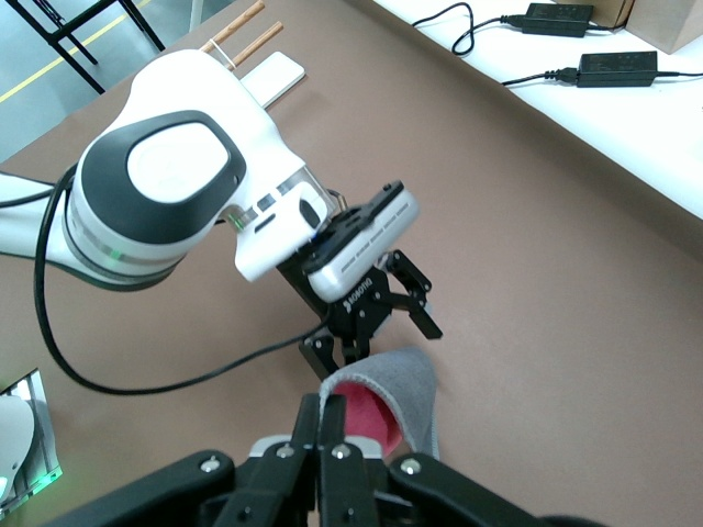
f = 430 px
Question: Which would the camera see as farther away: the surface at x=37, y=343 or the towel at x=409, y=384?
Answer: The surface at x=37, y=343

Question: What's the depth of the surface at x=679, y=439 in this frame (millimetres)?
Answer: Around 461 millimetres

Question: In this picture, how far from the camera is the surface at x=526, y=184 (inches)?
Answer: Around 25.3 inches

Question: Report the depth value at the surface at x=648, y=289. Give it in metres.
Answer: Around 0.536 metres

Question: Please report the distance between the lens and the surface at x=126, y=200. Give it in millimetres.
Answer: Around 270 millimetres

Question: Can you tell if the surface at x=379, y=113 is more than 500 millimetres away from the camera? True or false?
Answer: True

